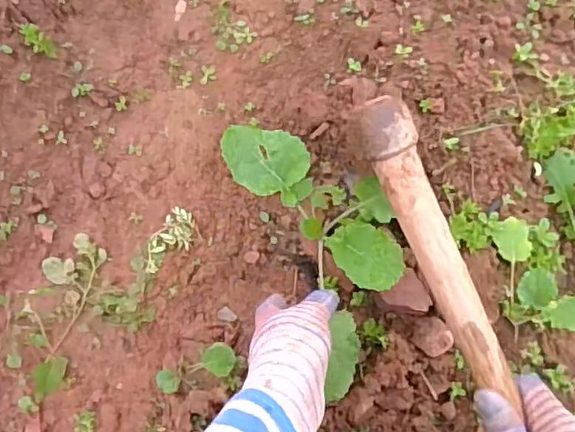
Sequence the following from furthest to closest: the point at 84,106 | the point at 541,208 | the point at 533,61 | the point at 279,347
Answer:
1. the point at 84,106
2. the point at 533,61
3. the point at 541,208
4. the point at 279,347

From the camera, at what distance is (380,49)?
66.8 cm

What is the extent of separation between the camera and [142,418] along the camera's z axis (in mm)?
619

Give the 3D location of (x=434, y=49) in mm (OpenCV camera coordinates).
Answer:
(166, -187, 668)

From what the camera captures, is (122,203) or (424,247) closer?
(424,247)

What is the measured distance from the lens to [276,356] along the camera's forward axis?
1.261 feet

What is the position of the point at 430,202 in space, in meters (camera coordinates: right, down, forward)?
(0.100, -0.010, 0.414)

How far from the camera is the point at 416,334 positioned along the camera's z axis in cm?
56.8

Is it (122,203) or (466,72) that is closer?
(466,72)

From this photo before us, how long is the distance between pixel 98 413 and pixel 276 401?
346mm

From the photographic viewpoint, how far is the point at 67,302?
672 millimetres

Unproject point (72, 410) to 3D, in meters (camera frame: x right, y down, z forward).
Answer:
(-0.228, 0.207, 0.628)

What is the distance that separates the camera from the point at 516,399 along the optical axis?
407 mm

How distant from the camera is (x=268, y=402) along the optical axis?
1.149ft

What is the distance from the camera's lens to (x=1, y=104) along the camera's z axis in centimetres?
69.7

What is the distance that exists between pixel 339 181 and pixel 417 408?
0.819 ft

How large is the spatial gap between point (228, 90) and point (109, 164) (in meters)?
0.18

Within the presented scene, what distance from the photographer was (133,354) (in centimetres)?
65.2

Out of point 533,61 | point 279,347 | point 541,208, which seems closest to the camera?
point 279,347

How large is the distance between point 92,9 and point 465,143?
0.51 m

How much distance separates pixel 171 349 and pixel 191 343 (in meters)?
0.02

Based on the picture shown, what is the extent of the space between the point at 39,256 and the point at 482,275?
1.607 ft
